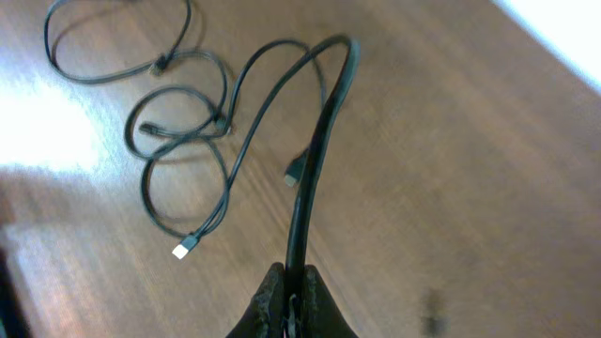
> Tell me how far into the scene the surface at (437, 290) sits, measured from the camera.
13.0 in
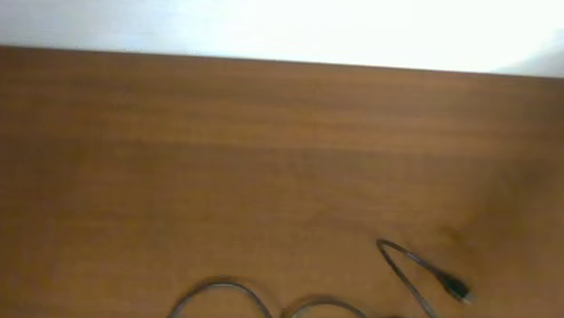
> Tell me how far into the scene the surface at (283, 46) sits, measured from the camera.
27.4 in
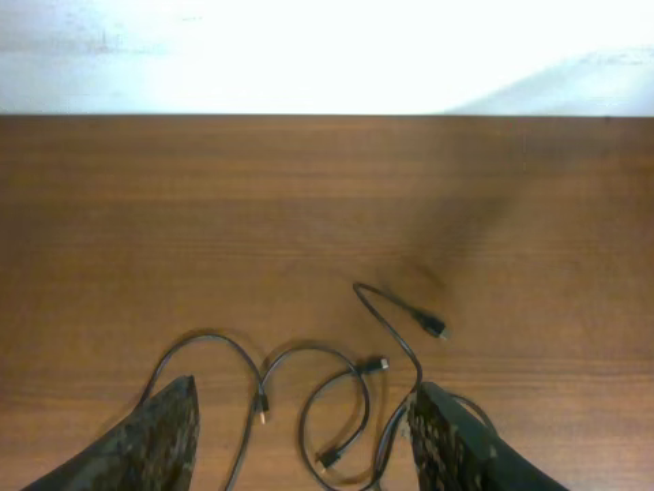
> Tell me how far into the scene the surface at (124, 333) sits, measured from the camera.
21.5 in
